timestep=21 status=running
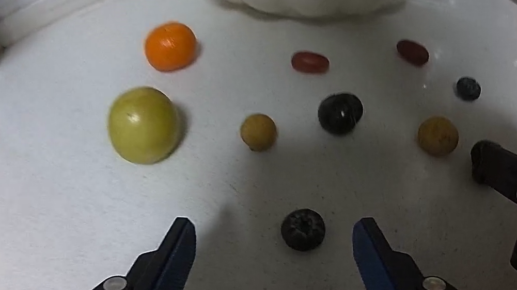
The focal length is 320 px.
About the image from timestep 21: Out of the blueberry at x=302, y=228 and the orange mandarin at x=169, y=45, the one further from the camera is the orange mandarin.
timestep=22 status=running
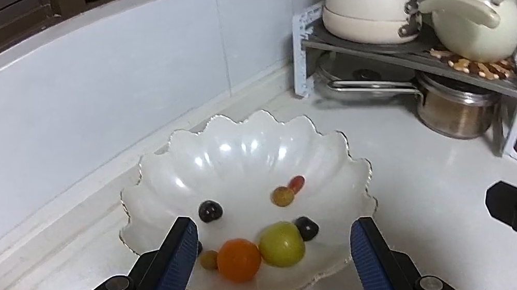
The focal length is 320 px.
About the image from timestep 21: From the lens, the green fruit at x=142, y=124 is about 17.4 centimeters away.
